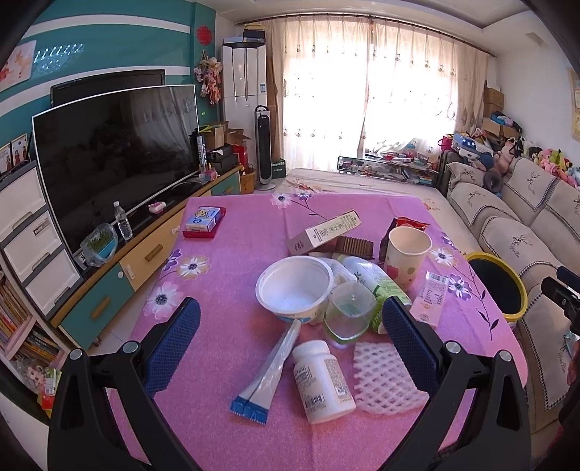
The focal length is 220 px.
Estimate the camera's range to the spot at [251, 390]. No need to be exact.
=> 8 inches
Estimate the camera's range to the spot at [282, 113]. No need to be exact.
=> 102 inches
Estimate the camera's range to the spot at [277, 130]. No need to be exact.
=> 103 inches
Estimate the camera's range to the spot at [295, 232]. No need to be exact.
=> 21 inches
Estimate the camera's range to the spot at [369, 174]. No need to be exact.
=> 101 inches
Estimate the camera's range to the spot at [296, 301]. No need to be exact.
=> 13 inches
